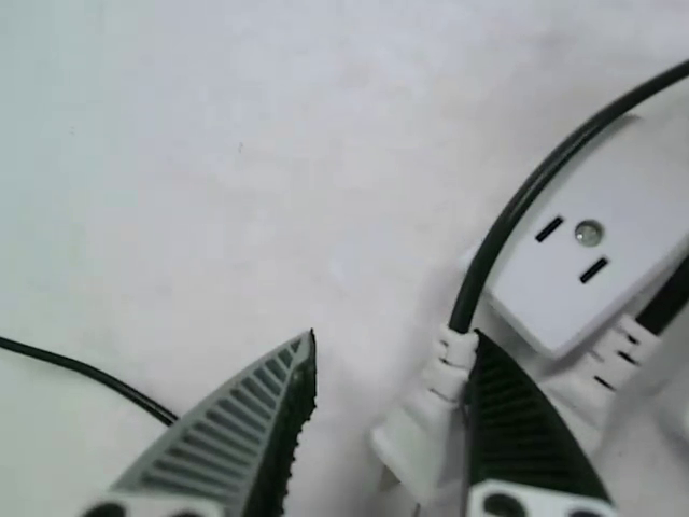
Report the depth value at the white counter at (x=195, y=151). (Unit: metres)
Answer: The depth is 0.162 metres.
Let me know the depth of point (x=48, y=97). (Unit: metres)
Answer: Maybe 0.185 metres.
Next, the distance between point (x=387, y=324) and the white counter at (x=195, y=151). (Unit: metres)
Answer: 0.086 metres
